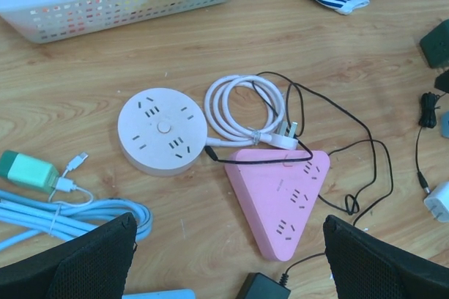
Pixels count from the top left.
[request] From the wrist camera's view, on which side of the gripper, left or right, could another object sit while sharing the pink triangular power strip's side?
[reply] Right
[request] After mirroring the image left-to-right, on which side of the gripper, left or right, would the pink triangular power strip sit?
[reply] Left
